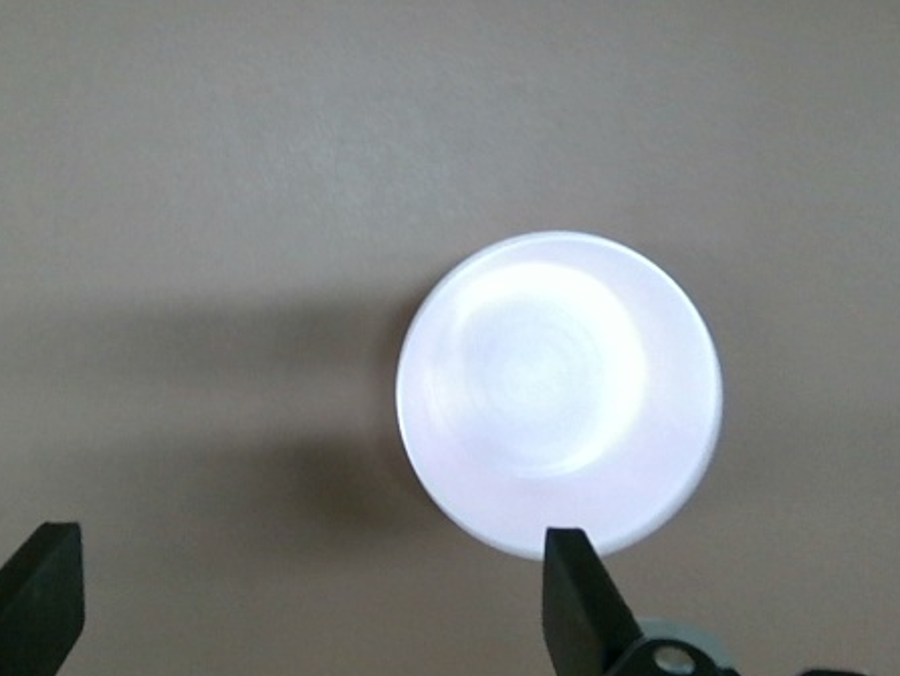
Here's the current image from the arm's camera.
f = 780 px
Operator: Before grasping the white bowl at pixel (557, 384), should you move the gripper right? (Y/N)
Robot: Y
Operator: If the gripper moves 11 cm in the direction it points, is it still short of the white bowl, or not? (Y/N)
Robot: Y
